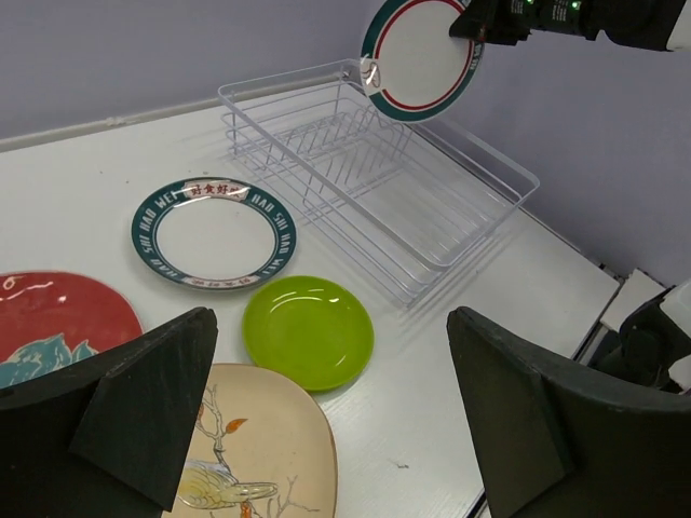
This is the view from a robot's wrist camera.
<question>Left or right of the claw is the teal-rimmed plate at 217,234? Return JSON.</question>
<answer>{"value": "left"}</answer>
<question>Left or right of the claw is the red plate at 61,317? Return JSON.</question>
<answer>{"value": "left"}</answer>
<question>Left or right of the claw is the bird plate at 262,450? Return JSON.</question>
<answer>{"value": "left"}</answer>
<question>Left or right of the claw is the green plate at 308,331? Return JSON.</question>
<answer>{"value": "left"}</answer>
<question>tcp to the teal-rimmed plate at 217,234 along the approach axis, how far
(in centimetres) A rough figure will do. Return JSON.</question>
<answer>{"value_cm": 30}</answer>
